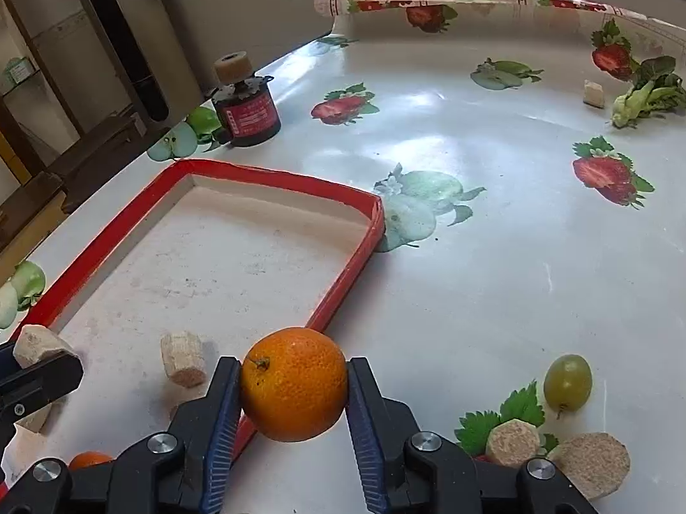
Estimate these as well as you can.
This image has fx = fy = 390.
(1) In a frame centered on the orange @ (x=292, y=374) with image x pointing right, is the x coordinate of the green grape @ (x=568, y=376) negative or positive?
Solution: Positive.
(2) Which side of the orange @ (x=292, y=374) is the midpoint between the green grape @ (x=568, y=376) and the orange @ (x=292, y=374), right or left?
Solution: Right.
